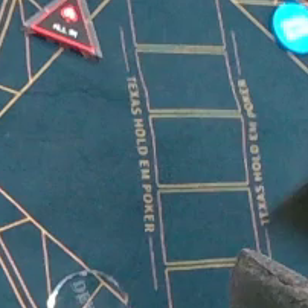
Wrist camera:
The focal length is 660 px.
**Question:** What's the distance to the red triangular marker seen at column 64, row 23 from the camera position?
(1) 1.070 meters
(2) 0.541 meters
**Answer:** 2

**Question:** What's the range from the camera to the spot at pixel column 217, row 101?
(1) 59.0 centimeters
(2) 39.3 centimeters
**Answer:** 1

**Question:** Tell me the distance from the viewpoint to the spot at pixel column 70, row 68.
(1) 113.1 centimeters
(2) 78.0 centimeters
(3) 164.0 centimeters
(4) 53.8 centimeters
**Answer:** 4

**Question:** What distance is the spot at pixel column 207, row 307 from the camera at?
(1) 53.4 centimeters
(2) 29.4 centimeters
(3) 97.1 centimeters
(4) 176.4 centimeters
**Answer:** 1

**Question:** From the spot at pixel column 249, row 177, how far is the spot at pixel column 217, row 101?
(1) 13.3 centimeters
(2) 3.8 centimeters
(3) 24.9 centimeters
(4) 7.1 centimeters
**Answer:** 4

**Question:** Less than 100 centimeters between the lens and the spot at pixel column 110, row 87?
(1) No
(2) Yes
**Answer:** 2

